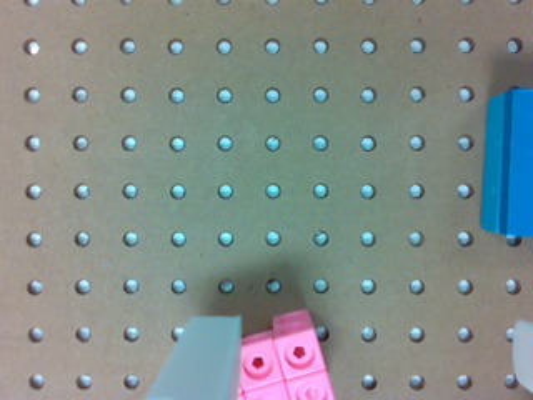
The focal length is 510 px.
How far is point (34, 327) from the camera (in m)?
0.273
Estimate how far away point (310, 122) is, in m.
0.270
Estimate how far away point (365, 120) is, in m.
0.270
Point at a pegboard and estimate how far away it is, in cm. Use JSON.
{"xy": [175, 134], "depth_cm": 27.0}
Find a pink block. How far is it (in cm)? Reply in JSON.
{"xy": [297, 345], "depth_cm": 23.4}
